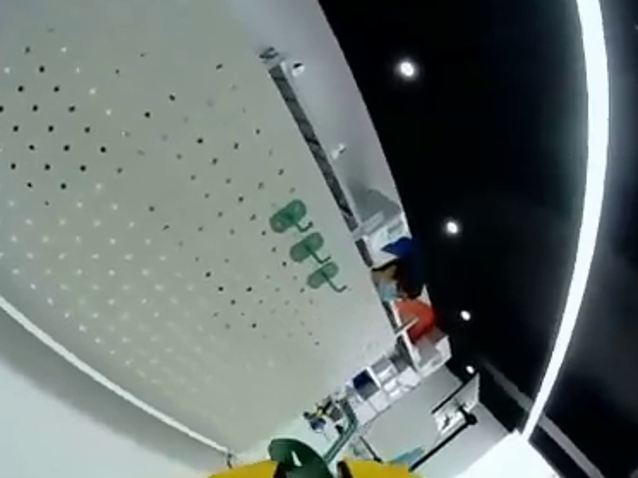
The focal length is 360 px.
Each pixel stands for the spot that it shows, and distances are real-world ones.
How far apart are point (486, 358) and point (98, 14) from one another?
208.36 inches

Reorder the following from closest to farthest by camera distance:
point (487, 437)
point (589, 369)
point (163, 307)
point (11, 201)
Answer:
1. point (11, 201)
2. point (163, 307)
3. point (589, 369)
4. point (487, 437)

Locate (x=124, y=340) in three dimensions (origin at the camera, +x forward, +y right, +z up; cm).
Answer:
(37.2, -23.0, -11.3)

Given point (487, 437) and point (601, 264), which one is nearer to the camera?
point (601, 264)

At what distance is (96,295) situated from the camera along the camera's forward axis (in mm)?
335

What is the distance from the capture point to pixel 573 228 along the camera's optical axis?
2.30 metres

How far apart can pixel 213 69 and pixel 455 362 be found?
18.636 feet

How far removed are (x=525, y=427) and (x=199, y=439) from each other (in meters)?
5.25

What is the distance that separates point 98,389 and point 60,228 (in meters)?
0.21

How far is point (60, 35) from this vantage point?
21.8cm

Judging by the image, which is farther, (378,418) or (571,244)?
(378,418)

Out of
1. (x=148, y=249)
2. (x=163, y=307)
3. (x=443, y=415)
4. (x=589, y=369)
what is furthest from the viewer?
(x=589, y=369)

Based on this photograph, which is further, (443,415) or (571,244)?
(571,244)

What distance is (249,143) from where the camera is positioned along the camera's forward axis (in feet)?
1.15

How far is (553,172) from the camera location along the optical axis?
219.9cm

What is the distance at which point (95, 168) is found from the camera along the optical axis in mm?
287

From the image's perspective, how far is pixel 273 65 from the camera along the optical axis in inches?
79.19

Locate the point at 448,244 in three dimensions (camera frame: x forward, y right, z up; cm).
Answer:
(389.6, 144.9, -2.9)

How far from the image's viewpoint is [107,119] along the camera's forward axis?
0.900ft

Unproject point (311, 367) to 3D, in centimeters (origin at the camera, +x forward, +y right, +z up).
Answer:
(54.4, -1.2, -20.1)

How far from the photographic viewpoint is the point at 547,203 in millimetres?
2403

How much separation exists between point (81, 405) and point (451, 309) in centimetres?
482.5

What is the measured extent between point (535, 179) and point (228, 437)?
2706 millimetres
